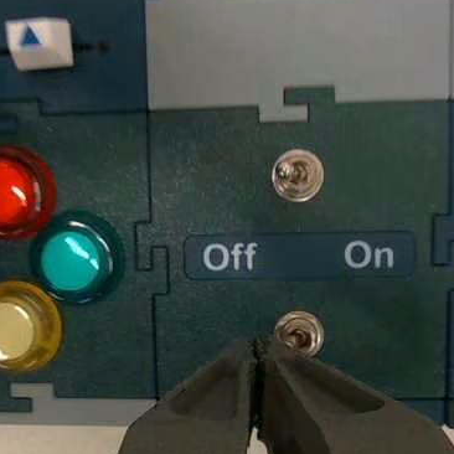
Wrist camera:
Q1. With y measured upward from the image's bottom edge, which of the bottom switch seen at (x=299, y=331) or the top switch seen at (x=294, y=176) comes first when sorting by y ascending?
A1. the bottom switch

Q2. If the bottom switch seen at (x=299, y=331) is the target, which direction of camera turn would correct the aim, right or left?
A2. right

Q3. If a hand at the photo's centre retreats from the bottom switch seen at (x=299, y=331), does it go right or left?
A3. left

